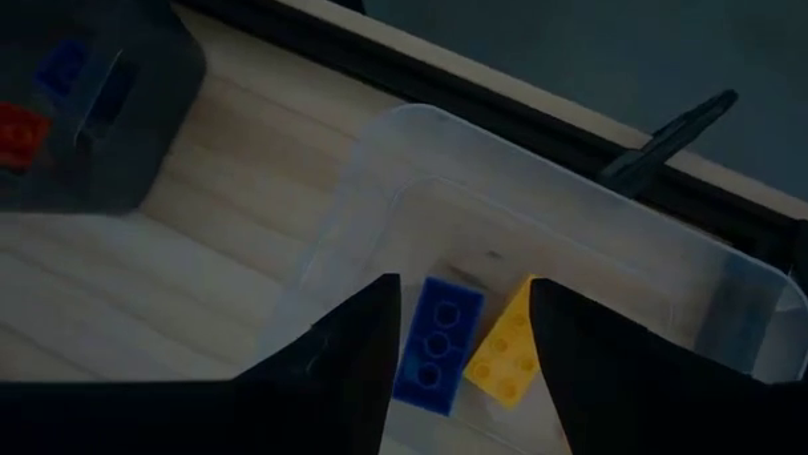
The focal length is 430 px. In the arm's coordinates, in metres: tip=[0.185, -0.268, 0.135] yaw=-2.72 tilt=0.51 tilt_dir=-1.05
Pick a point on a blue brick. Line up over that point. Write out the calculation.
Blue brick: at (447, 313)
Where the gripper would land: (461, 287)
Offset right in the image ≈ -0.007 m
Offset up in the image ≈ -0.013 m
Image right, in the arm's axes = (cos(yaw), sin(yaw)) = (cos(-2.72), sin(-2.72)) = (-0.912, -0.409)
Image up, in the arm's axes = (-sin(yaw), cos(yaw)) = (0.409, -0.912)
Move = offset right × image right + offset up × image up = -0.007 × (-0.912, -0.409) + (-0.013) × (0.409, -0.912) = (0.001, 0.015) m
Target = tip + move = (0.185, -0.268) + (0.001, 0.015) = (0.186, -0.253) m
Length of the move = √(0.001² + 0.015²) = 0.015 m
Lined up before the move (within 0.02 m)? 0.015 < 0.02, so yes
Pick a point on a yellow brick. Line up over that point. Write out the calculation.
Yellow brick: at (503, 367)
Where the gripper would land: (461, 287)
Offset right in the image ≈ 0.021 m
Offset up in the image ≈ -0.041 m
Image right, in the arm's axes = (cos(yaw), sin(yaw)) = (cos(-2.72), sin(-2.72)) = (-0.912, -0.409)
Image up, in the arm's axes = (-sin(yaw), cos(yaw)) = (0.409, -0.912)
Move = offset right × image right + offset up × image up = 0.021 × (-0.912, -0.409) + (-0.041) × (0.409, -0.912) = (-0.036, 0.029) m
Target = tip + move = (0.185, -0.268) + (-0.036, 0.029) = (0.149, -0.239) m
Length of the move = √((-0.036)² + 0.029²) = 0.046 m
Lined up before the move (within 0.02 m)? 0.046 ≥ 0.02, so no
